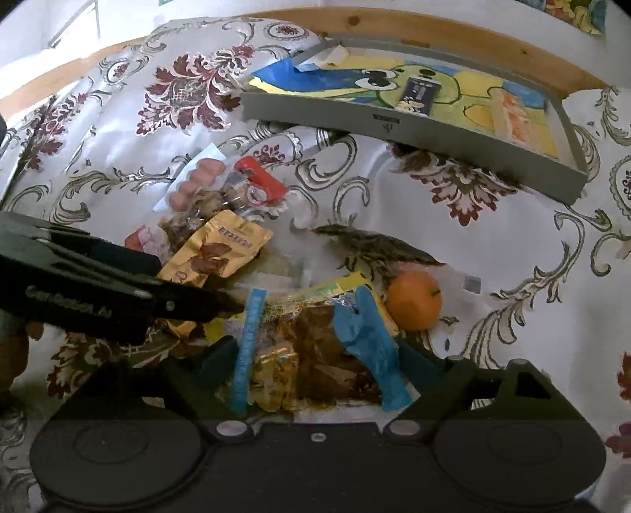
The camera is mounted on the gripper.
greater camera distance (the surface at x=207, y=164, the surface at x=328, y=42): the surface at x=328, y=42
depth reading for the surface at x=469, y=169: 21.1 cm
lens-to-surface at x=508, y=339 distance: 15.3 cm
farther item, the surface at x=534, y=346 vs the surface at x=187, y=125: the surface at x=187, y=125
